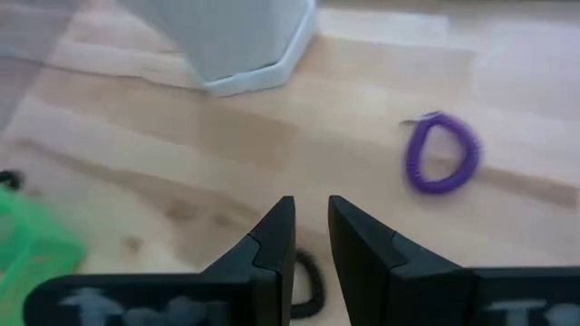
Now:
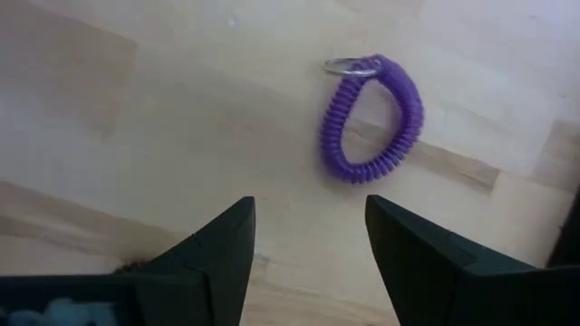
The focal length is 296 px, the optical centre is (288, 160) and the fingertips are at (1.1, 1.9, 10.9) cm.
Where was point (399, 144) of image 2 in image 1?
[465, 165]
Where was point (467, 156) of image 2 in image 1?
[538, 177]
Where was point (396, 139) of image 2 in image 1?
[463, 163]
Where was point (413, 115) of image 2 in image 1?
[472, 144]
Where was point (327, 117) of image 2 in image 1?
[407, 151]
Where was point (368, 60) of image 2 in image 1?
[431, 113]
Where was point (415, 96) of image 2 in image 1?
[470, 131]
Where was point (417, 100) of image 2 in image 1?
[472, 134]
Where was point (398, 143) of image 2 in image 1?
[464, 165]
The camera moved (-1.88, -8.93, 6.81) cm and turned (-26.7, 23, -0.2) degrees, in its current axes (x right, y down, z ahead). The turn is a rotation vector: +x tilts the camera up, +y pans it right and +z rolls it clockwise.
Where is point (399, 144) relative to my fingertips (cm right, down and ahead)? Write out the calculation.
Match in image 1: (465, 165)
Lens distortion: small
Without the rotation = (465, 165) rotated by (26.7, -23, 0.2) degrees = (337, 26)
Parallax in y = 26 - 144 = -118 px
Pixels from centre = 26 - 160 = -134 px
Depth = (focal length * move down - pixels from centre * move ahead) / parallax = (296 * (-8.93) - (-134) * 6.81) / (-118) = (-2643.28 - (-912.54)) / (-118) = -1730.74 / (-118) = 14.7 cm
Right of the camera = (x - centre x) * depth / focal length = (399 - 288) * 14.7 / 296 = 5.5 cm
Down from the camera = (y - centre y) * depth / focal length = (144 - 160) * 14.7 / 296 = -0.8 cm
From the fingertips = (right, down, depth) - fingertips = (5.5, -0.8, 14.7) - (1.1, 1.9, 10.9) = (4.4, -2.7, 3.8) cm
If I closed now, would that point be between the fingertips? no
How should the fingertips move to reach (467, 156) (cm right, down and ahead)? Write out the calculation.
Match in image 1: (538, 177)
Lens distortion: small
Without the rotation = (538, 177) rotated by (26.7, -23, 0.2) degrees = (389, 43)
Parallax in y = 43 - 156 = -113 px
Pixels from centre = 43 - 160 = -117 px
Depth = (focal length * move down - pixels from centre * move ahead) / parallax = (296 * (-8.93) - (-117) * 6.81) / (-113) = (-2643.28 - (-796.77)) / (-113) = -1846.51 / (-113) = 16.3 cm
Right of the camera = (x - centre x) * depth / focal length = (467 - 288) * 16.3 / 296 = 9.9 cm
Down from the camera = (y - centre y) * depth / focal length = (156 - 160) * 16.3 / 296 = -0.2 cm
From the fingertips = (right, down, depth) - fingertips = (9.9, -0.2, 16.3) - (1.1, 1.9, 10.9) = (8.8, -2.1, 5.4) cm
If I closed now, would that point be between the fingertips? no
